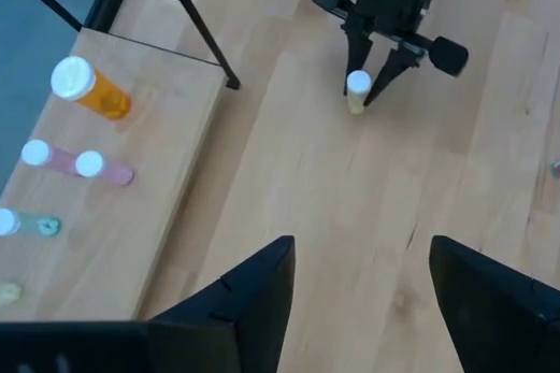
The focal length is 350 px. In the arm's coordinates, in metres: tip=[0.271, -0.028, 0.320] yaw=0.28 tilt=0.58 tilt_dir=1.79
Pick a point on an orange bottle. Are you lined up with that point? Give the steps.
Orange bottle: at (82, 85)
Spot straight below the gripper: (328, 269)
Gap right in the image: about -0.252 m
Gap up in the image: about 0.180 m
Image right, in the arm's axes = (cos(yaw), sin(yaw)) = (cos(0.28), sin(0.28)) = (0.961, 0.276)
Image up, in the arm's axes = (-sin(yaw), cos(yaw)) = (-0.276, 0.961)
Move = gap right * image right + gap up * image up = -0.252 * (0.961, 0.276) + 0.180 * (-0.276, 0.961) = (-0.292, 0.103) m
New position = tip + move = (0.271, -0.028) + (-0.292, 0.103) = (-0.021, 0.075) m
Distance to move = sqrt((-0.292)^2 + 0.103^2) = 0.310 m
Lined up (within 0.02 m)? 0.310 >= 0.02, so no
